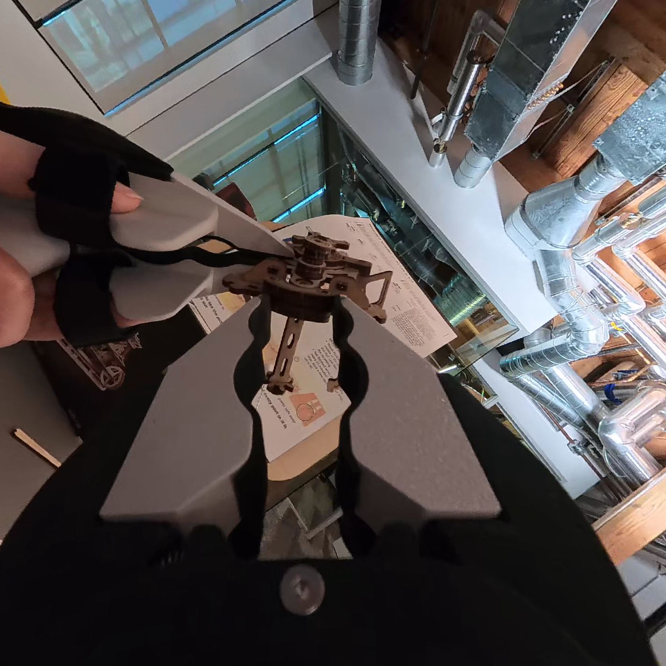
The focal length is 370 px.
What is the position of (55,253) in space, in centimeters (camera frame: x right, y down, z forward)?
(-10.6, -3.0, 13.4)

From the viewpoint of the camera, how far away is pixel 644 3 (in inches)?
75.37

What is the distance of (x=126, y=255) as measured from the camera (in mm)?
162

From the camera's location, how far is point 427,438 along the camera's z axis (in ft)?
0.258

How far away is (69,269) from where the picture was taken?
0.143 meters

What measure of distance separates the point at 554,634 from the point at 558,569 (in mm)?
12

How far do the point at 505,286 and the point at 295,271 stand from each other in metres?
3.027

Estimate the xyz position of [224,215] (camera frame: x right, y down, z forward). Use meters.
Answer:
(-0.049, -0.053, 0.162)

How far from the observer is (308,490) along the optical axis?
16.350 feet

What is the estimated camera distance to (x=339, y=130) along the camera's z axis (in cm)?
395.6

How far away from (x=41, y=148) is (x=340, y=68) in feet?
12.252

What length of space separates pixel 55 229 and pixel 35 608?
4.73 inches

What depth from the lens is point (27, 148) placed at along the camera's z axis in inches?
4.61

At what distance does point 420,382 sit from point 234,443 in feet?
0.151

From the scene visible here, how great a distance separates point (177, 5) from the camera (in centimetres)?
257.6

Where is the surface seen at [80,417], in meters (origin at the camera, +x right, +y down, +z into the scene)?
(-0.268, 0.088, 0.377)

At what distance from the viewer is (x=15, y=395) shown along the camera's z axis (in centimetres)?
33.0
